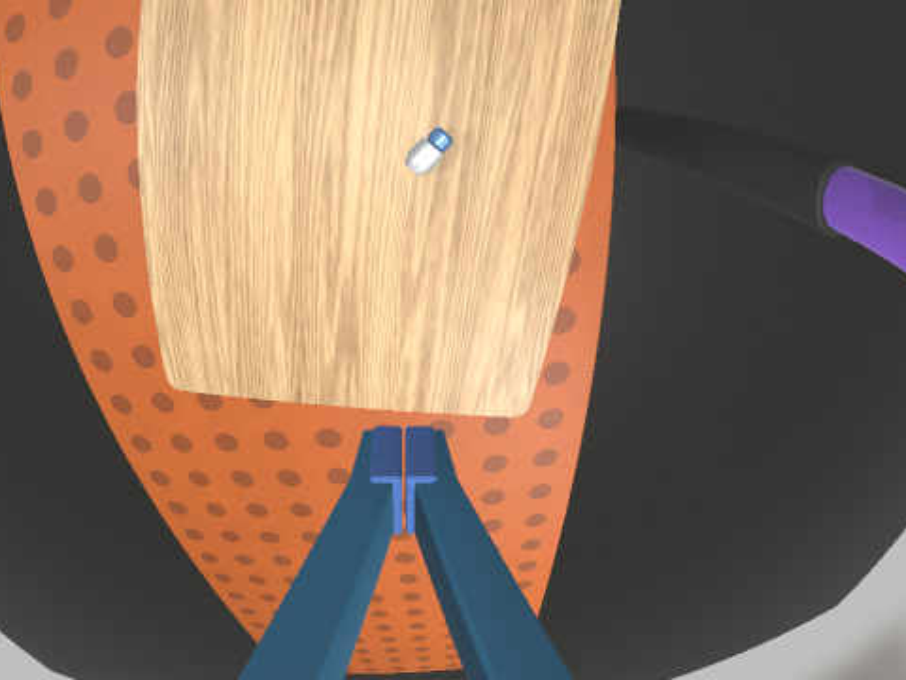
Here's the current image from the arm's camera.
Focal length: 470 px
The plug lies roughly 255 millimetres from the fingertips.
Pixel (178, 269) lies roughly 339 millimetres from the fingertips.
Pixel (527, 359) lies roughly 333 millimetres from the fingertips.
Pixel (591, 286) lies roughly 330 millimetres from the fingertips.
